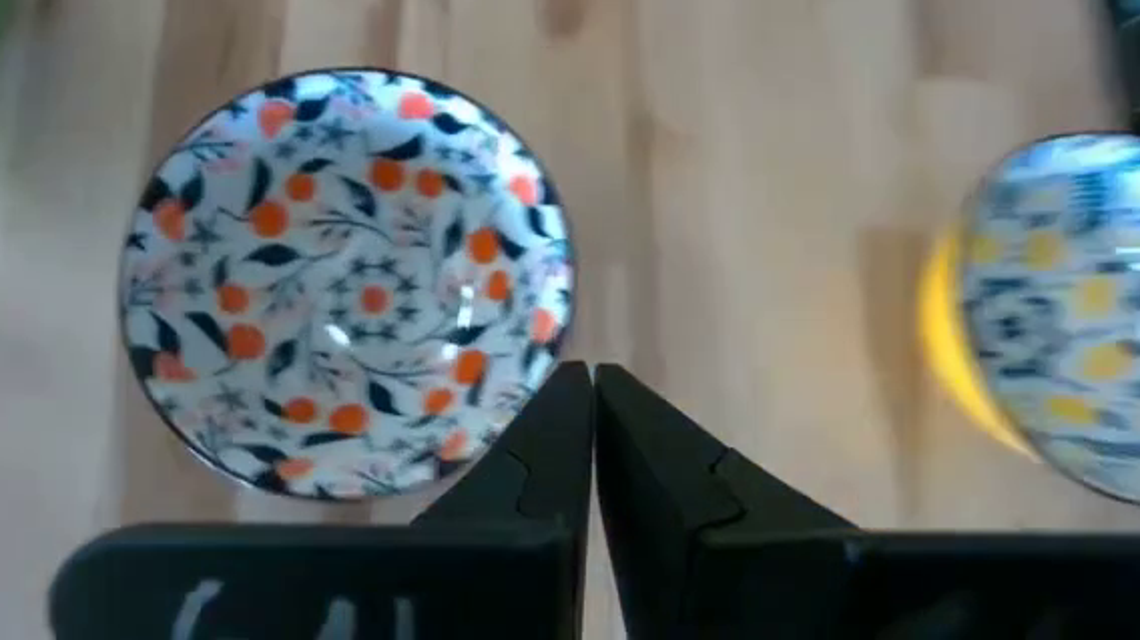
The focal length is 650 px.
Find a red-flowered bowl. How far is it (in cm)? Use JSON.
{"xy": [348, 277], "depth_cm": 22.1}
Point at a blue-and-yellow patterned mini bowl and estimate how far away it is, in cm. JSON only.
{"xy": [1052, 277], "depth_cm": 25.4}
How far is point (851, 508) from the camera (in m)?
0.236
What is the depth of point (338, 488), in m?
0.167
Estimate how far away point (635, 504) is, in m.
0.079
